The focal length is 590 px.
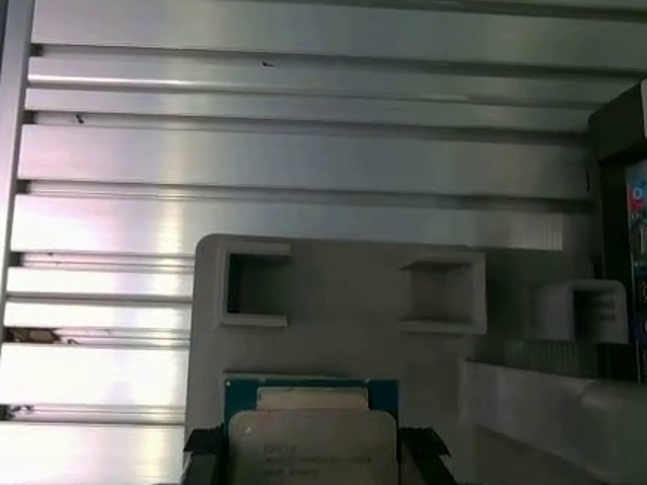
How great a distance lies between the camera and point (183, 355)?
304 millimetres

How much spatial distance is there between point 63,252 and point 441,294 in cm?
20.3

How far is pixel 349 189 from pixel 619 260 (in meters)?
0.147

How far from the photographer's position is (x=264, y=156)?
1.061 ft

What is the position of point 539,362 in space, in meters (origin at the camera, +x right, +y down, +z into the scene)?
(0.114, 0.064, 0.322)

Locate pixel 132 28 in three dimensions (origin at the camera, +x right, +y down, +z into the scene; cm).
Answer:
(-10.9, -12.2, 32.3)

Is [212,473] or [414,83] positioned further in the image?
[414,83]

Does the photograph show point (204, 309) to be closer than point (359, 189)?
Yes

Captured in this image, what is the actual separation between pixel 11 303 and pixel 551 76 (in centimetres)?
33.1

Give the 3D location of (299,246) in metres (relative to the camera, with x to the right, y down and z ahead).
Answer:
(-0.013, 0.002, 0.313)

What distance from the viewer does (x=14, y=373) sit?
0.961ft

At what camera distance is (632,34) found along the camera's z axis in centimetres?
35.9

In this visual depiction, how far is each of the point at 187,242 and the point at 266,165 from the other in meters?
0.060

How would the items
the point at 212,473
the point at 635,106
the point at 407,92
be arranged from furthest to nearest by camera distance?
the point at 407,92 → the point at 635,106 → the point at 212,473

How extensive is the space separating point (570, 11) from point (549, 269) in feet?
0.525

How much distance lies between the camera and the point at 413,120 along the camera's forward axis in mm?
337

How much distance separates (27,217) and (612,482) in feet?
0.938

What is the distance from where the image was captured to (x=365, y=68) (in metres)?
0.338

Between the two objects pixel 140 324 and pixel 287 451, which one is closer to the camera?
pixel 287 451

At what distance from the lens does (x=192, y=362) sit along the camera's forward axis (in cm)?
29.9

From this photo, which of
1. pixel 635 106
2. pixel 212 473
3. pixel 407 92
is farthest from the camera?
pixel 407 92

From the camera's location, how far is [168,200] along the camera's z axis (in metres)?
0.314

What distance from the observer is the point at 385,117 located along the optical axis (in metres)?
0.335
